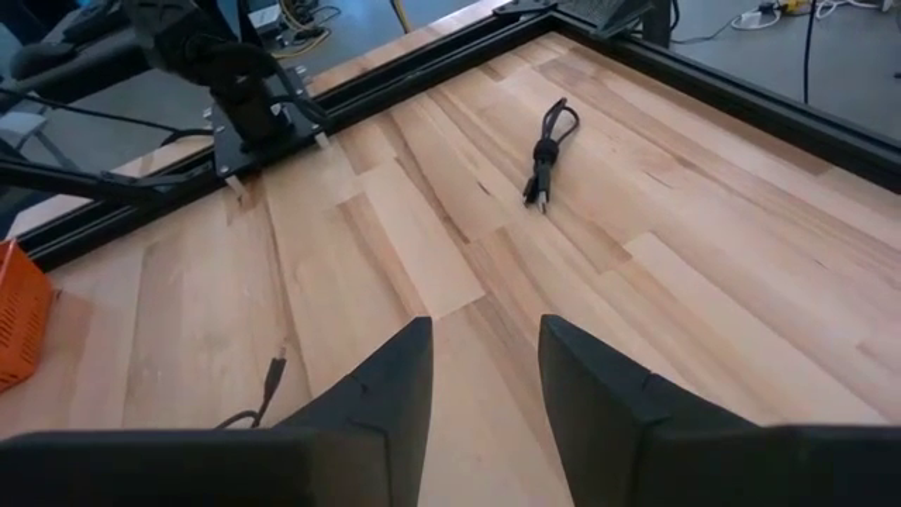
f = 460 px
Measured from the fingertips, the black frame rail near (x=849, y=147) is 33.7 cm away.
